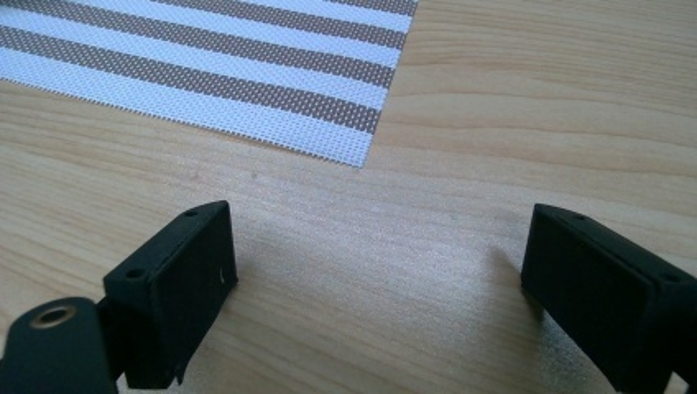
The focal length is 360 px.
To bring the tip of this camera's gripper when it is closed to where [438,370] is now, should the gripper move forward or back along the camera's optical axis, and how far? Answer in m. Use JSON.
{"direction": "back", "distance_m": 0.022}

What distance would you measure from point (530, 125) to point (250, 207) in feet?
0.334

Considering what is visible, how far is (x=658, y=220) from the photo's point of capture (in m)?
0.111

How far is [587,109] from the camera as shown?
0.132 metres

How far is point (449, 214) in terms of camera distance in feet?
0.364

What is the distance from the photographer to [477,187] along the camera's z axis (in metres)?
0.116

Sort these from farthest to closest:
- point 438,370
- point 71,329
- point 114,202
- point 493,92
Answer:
1. point 493,92
2. point 114,202
3. point 438,370
4. point 71,329

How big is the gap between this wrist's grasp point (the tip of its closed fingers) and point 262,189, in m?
0.037

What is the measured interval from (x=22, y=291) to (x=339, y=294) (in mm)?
89

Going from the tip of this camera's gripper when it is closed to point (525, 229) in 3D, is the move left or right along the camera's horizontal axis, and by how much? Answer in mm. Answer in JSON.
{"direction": "right", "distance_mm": 46}

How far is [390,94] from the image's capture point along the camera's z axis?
135 millimetres

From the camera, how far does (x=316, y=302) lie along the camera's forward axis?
9.8 cm

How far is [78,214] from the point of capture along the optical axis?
110 mm

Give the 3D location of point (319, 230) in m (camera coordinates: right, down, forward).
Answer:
(-0.008, 0.010, 0.108)

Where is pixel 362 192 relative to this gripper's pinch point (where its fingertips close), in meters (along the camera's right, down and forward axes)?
(-0.004, -0.008, 0.002)

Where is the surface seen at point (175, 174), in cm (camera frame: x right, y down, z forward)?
(-5.7, -0.7, 11.7)

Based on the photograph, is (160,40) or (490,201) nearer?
(490,201)

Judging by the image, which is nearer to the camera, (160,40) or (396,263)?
(396,263)

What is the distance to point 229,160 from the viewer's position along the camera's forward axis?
0.120 metres

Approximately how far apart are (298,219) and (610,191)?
10.1 centimetres

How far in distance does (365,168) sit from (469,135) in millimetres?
39

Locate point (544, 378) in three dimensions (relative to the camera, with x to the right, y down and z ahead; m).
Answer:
(0.050, 0.046, 0.089)

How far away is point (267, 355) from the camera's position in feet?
0.301

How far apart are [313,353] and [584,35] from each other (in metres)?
0.167

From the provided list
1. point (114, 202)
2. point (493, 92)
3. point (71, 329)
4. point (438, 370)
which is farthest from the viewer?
point (493, 92)

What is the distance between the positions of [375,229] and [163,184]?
2.75 inches
